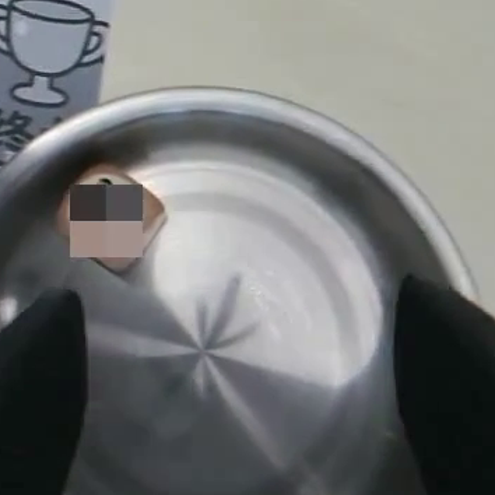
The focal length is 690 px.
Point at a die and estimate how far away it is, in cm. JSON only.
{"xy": [109, 217], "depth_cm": 23.1}
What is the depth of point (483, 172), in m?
0.274
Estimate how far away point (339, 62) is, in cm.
27.7
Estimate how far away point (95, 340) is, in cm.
25.4
